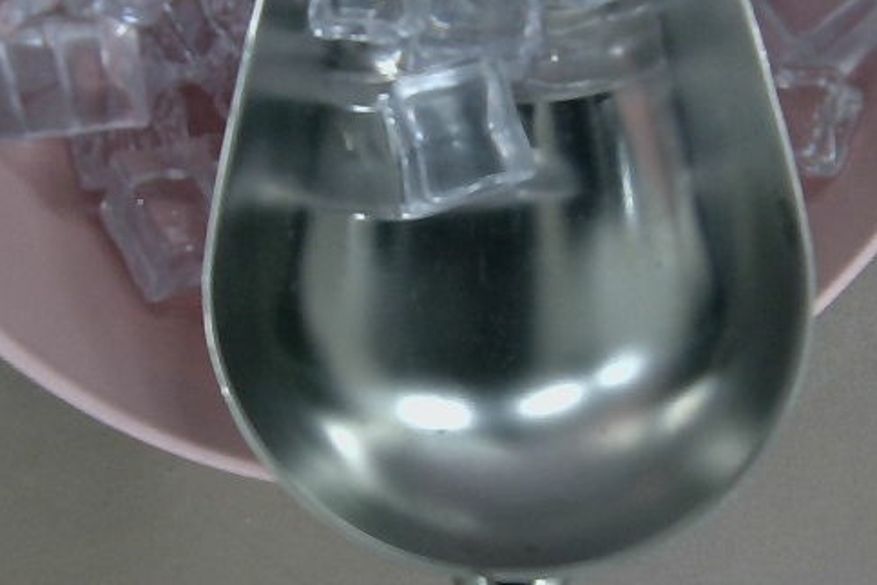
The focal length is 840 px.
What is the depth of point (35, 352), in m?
0.14
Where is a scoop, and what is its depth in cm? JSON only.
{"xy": [508, 384], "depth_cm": 14.0}
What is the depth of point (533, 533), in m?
0.13
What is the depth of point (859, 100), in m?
0.17
